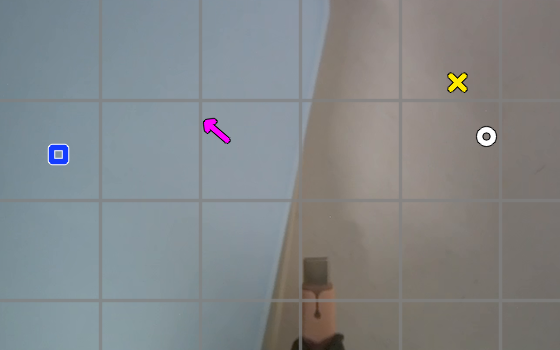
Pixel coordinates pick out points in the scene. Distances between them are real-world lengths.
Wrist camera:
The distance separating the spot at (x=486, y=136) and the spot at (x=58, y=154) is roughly 143mm.
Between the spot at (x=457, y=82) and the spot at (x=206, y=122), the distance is 92mm.
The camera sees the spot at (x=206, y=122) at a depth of 89mm.
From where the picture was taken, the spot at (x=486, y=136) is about 105mm away.
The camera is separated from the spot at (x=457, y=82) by 106mm.
